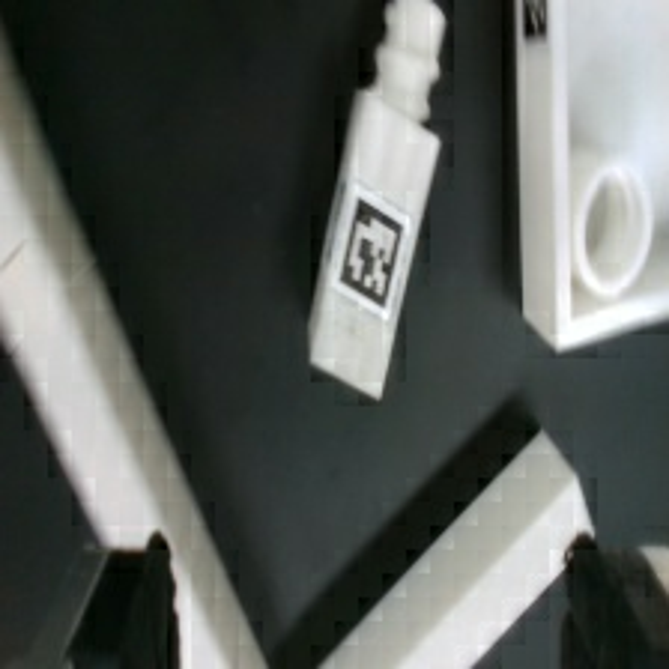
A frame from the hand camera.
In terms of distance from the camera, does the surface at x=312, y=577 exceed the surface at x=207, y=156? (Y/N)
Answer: Y
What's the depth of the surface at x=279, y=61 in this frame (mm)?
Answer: 197 millimetres
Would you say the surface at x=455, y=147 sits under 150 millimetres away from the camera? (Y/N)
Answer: N
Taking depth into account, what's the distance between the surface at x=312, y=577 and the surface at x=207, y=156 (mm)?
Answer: 122 millimetres
